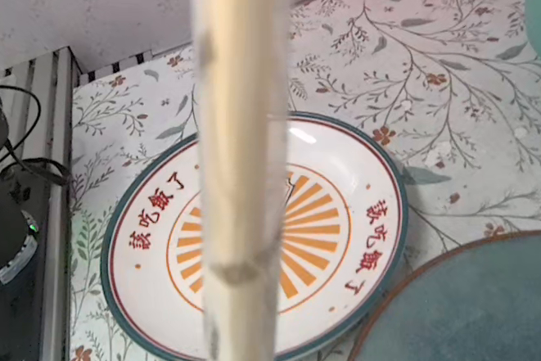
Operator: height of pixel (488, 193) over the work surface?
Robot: 0 cm
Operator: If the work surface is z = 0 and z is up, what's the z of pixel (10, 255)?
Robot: 2 cm
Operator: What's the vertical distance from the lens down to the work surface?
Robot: 28 cm
